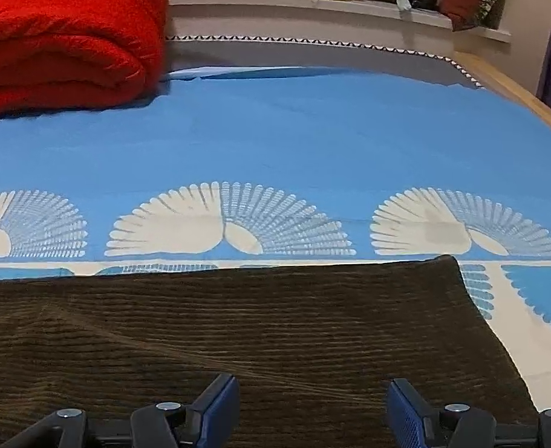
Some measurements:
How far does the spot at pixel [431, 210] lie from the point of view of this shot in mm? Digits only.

561

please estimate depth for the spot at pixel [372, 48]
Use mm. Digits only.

1224

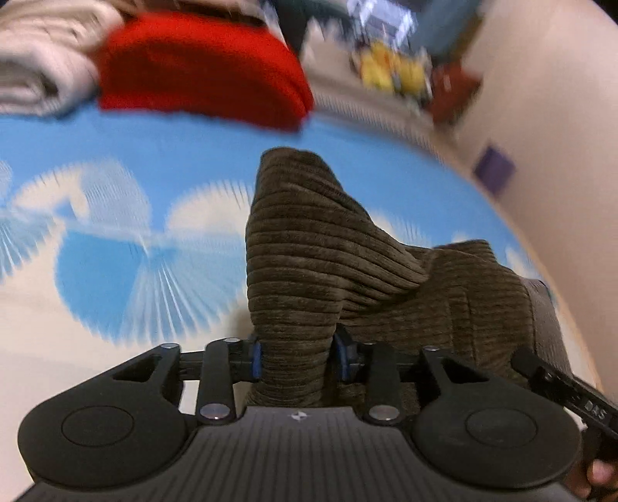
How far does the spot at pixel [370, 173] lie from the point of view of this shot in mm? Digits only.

760

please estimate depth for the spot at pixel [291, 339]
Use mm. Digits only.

130

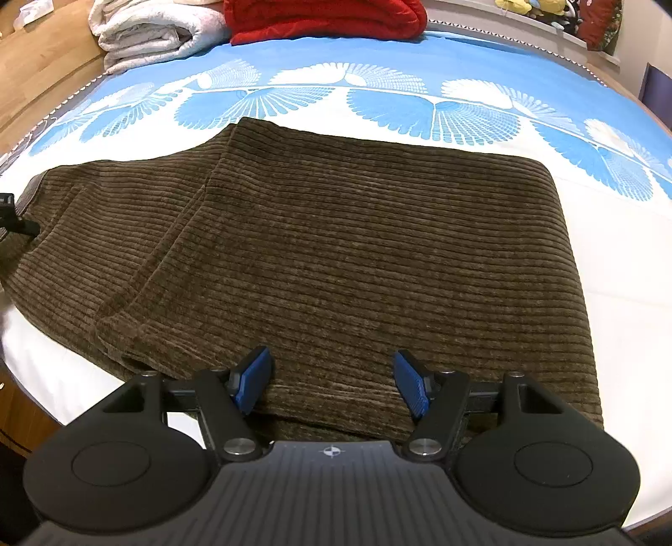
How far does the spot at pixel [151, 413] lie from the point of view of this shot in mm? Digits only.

66

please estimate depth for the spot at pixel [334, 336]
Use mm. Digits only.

184

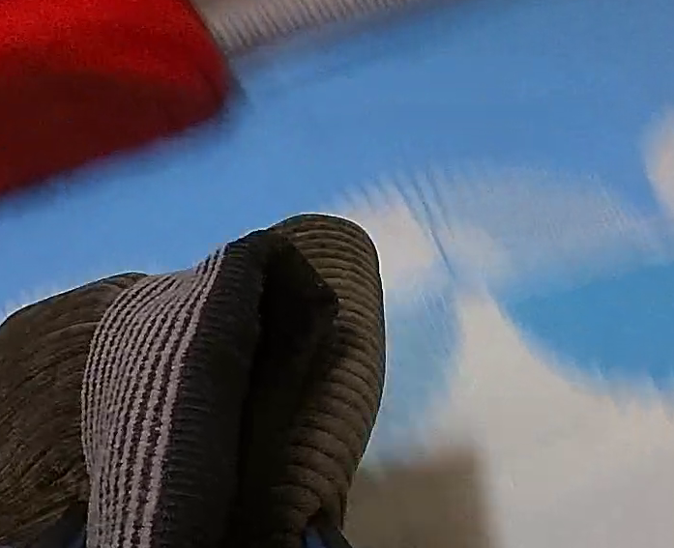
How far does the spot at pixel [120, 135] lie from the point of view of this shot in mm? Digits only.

831

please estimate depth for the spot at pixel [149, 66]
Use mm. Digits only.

795

